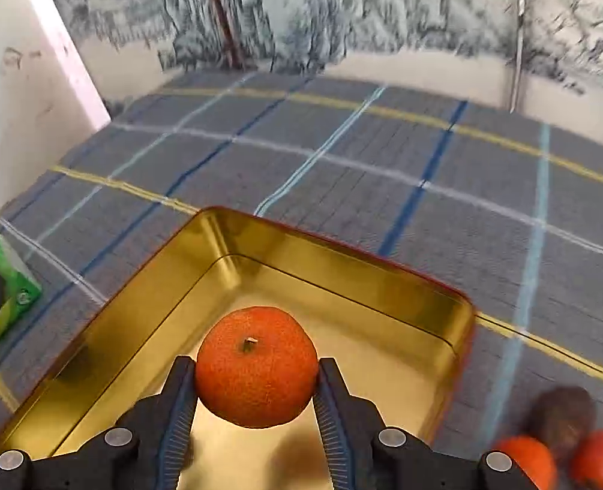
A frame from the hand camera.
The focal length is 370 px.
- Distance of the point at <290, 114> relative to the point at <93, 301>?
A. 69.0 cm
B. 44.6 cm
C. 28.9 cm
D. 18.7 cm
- C
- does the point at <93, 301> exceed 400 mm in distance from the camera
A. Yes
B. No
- B
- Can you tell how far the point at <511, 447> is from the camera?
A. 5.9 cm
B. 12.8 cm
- B
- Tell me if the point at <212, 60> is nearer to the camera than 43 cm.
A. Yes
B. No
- B
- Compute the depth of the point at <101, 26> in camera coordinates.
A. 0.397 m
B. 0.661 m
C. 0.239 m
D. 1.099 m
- B
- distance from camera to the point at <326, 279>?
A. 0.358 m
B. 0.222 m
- B
